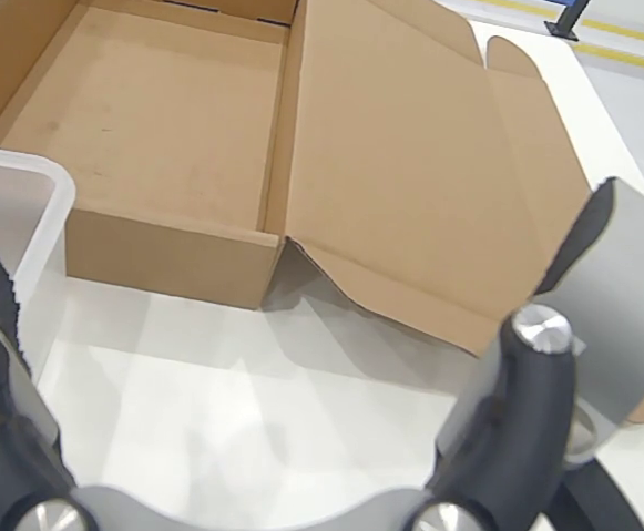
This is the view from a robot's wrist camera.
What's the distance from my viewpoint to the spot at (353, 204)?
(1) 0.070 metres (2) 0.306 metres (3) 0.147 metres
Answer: (2) 0.306 metres
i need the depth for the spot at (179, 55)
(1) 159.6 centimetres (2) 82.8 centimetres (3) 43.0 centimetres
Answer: (3) 43.0 centimetres
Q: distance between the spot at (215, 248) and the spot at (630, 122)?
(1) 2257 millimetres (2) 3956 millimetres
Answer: (1) 2257 millimetres
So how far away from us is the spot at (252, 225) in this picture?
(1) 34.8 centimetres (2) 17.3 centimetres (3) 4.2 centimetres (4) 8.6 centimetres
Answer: (1) 34.8 centimetres
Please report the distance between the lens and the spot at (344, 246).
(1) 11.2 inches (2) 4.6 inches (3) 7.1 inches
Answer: (1) 11.2 inches
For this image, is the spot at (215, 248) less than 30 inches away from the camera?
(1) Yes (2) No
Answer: (1) Yes
